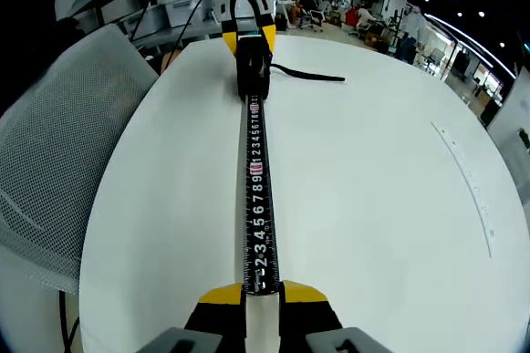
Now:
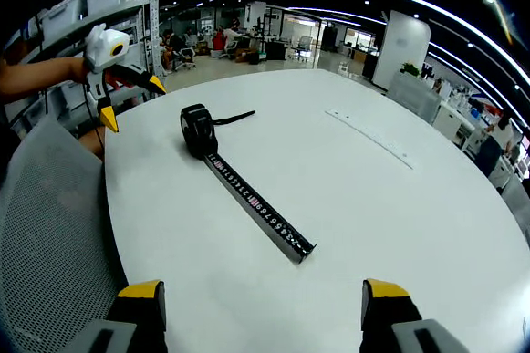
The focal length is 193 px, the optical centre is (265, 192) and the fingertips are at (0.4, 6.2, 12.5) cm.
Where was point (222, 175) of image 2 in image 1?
[247, 121]
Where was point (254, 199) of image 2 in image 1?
[258, 164]
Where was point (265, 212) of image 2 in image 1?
[256, 181]
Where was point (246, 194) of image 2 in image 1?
[255, 155]
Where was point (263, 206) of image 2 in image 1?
[262, 174]
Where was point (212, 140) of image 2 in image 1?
[263, 80]
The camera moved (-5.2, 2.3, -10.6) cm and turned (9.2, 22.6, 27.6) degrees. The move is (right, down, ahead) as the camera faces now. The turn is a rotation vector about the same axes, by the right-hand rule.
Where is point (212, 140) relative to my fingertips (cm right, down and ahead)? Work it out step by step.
In image 1: (263, 80)
Lens distortion: large, but it has little effect on this depth
With the camera's turn undone = (263, 80) rotated by (-9.2, -22.6, -27.6) degrees = (139, 138)
Parallax in x = 139 - 212 = -73 px
Pixels from centre = 139 - 265 = -126 px
Depth = (focal length * move right - pixels from centre * move ahead) / parallax = (193 * (-5.2) - (-126) * (-10.6)) / (-73) = (-1003.6 - 1335.6) / (-73) = -2339.2 / (-73) = 32.0 cm
Right of the camera ~ -9.3 cm
Down from the camera ~ -9.0 cm
From the fingertips = (right, down, depth) - fingertips = (-9.3, -9.0, 32.0) - (0.4, 6.2, 12.5) = (-9.7, -15.2, 19.5) cm
If I closed now, would that point be between the fingertips? no
